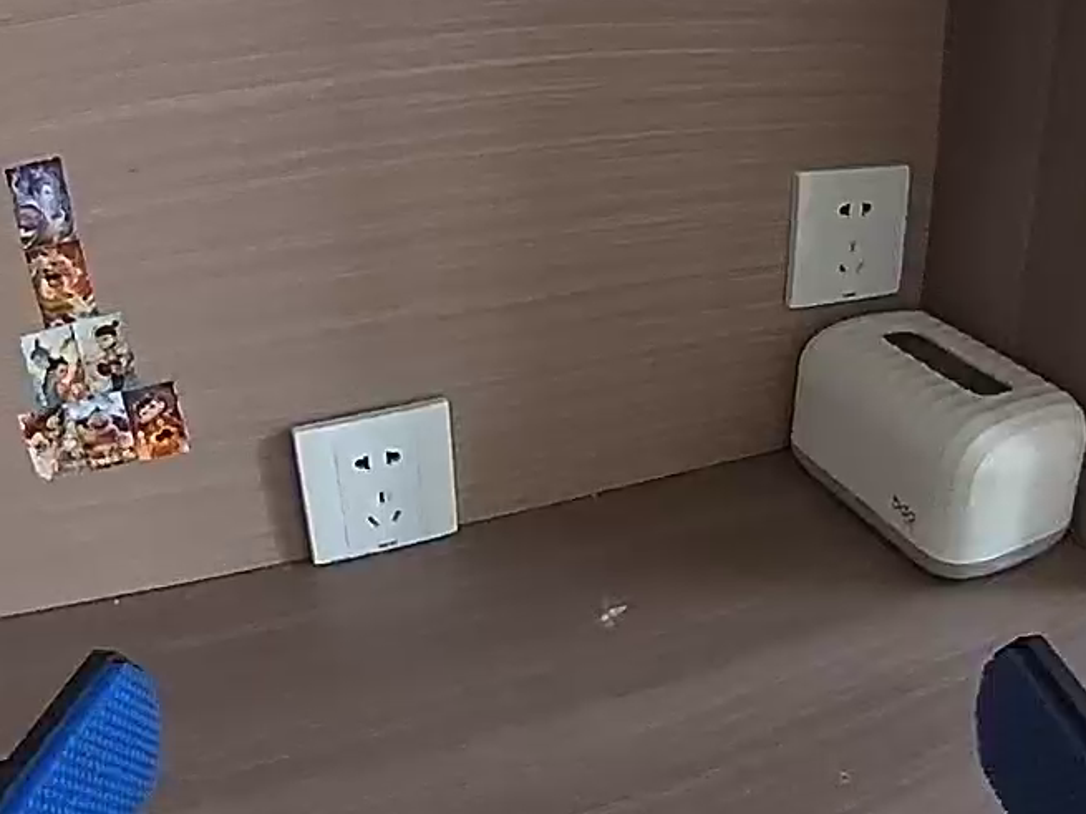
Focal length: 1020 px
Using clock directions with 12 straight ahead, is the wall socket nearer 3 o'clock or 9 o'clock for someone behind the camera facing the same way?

9 o'clock

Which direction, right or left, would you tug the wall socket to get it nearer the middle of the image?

right

